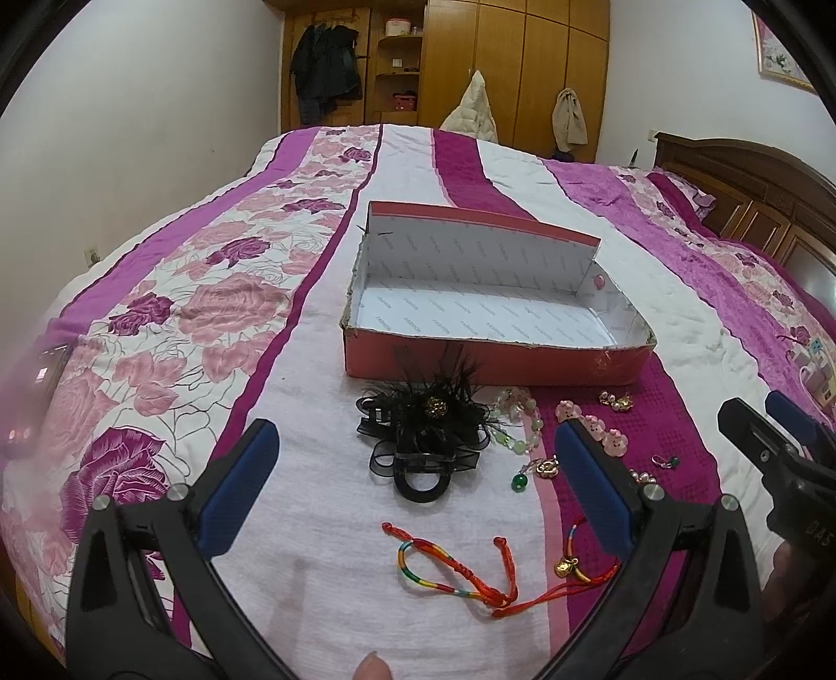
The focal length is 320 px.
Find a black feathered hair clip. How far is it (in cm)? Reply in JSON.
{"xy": [431, 428], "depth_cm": 17.6}
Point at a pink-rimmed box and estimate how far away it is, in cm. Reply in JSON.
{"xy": [518, 291], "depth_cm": 36.5}
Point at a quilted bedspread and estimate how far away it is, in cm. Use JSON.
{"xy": [204, 327], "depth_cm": 26.9}
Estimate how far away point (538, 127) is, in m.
2.127
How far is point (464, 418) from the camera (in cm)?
18.3
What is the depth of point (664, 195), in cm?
108.9
